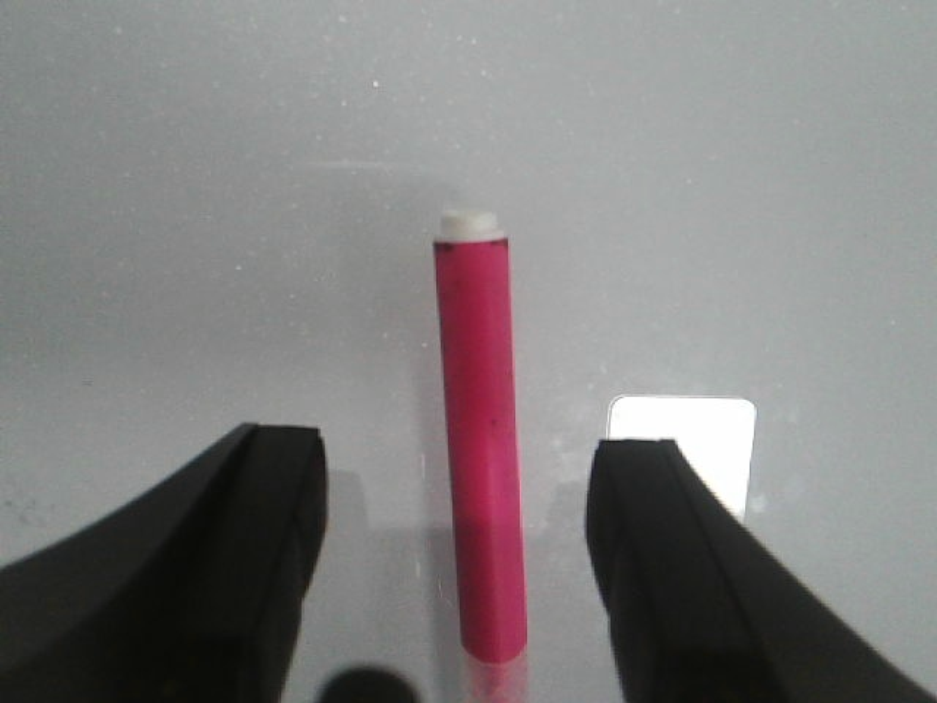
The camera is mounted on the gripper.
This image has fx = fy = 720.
Query: Judging by the image, how wide do you think the pink highlighter at x=473, y=262 is? Give it in meters. Reply in plain English.
Result: Somewhere near 0.014 metres.
Query: Estimate the physical length of the pink highlighter at x=473, y=262 from the picture. Give it in meters. Reply in plain English.
Result: I make the pink highlighter at x=473, y=262 about 0.098 metres.
Query: What's the depth of the pink highlighter at x=473, y=262 in this frame? Give it in meters. Reply in plain English.
Result: Somewhere near 0.141 metres.
